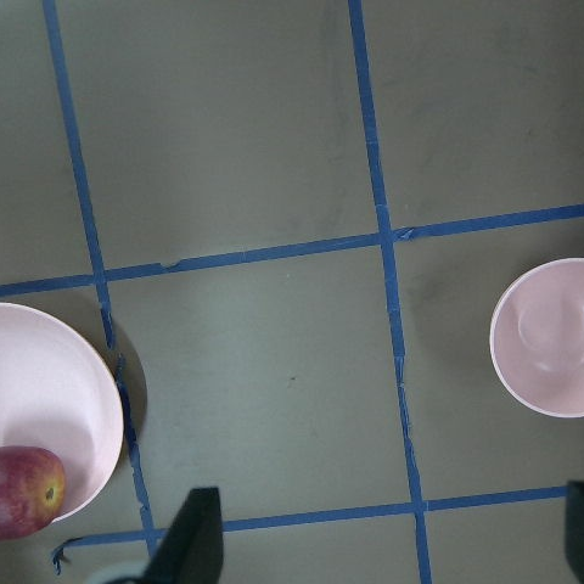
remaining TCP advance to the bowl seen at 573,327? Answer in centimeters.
29.8 centimeters ahead.

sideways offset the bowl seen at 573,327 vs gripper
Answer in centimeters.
Around 16.7 centimeters right.

